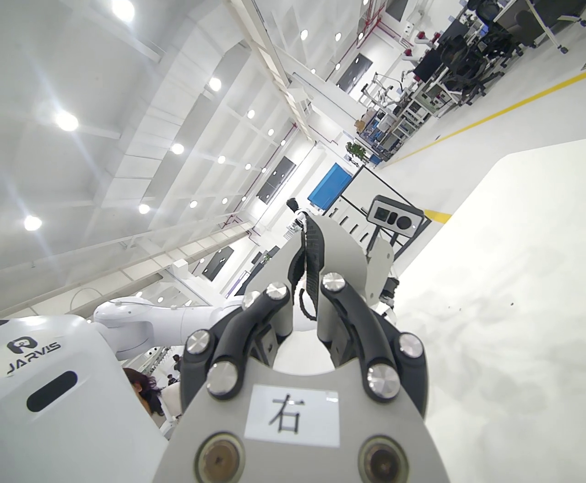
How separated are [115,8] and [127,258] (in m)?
4.02

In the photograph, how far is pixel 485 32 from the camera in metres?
2.91

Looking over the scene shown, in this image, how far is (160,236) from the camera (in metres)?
4.84

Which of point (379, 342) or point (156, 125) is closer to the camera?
point (379, 342)

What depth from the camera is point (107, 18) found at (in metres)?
1.97

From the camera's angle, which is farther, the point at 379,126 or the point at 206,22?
the point at 379,126

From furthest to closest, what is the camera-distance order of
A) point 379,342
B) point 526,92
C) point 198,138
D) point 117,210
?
point 198,138 → point 117,210 → point 526,92 → point 379,342

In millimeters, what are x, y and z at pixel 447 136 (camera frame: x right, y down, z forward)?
(2422, -1552, 3419)

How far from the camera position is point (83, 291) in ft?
11.68

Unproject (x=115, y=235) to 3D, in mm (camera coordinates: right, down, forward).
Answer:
(-3286, 49, 3840)

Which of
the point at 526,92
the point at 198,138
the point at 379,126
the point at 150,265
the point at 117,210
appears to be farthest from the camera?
the point at 379,126

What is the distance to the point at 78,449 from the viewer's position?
0.25 meters

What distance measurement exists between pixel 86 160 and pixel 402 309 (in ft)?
13.16

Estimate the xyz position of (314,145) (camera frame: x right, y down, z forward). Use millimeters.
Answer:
(568, -2510, 6286)

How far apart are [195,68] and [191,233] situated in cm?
384.6

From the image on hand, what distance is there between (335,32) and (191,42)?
4.17 meters

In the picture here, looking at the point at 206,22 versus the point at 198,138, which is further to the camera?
the point at 198,138

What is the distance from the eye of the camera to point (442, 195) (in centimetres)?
231.7

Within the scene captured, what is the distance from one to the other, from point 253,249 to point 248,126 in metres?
3.27

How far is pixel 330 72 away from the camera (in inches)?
234.10

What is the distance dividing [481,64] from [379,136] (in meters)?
2.39

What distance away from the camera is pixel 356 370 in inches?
2.47

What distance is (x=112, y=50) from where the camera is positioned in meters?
2.26
